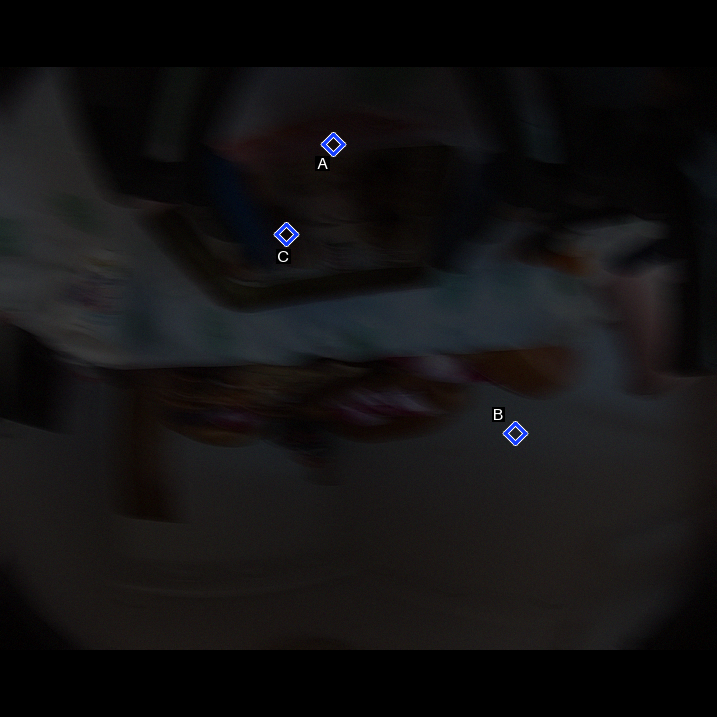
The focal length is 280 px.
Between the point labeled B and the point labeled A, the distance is 104.4 inches.
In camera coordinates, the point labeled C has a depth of 7.0 inches.
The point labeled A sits 4.4 inches from the camera.
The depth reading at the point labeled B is 83.0 inches.
